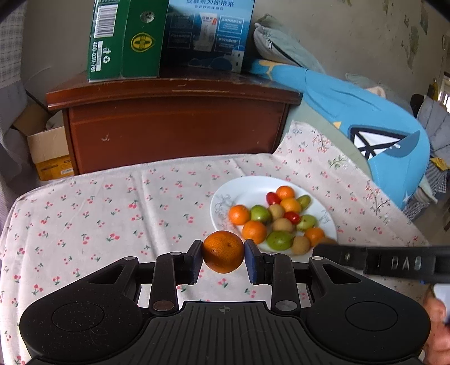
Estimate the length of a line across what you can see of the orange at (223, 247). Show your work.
Real span ≈ 3.0 cm
Endpoints: (223, 230), (223, 273)
Span in pixels = 273 - 230 = 43 px
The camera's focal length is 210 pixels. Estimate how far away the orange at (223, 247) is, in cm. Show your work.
Distance from the camera = focal length × real span / span in pixels = 210 × 3.0 / 43 = 14.7 cm
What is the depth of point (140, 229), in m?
0.27
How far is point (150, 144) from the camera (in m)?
0.35
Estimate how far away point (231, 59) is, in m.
0.49
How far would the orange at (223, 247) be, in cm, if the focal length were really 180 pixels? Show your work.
Distance from the camera = focal length × real span / span in pixels = 180 × 3.0 / 43 = 12.6 cm
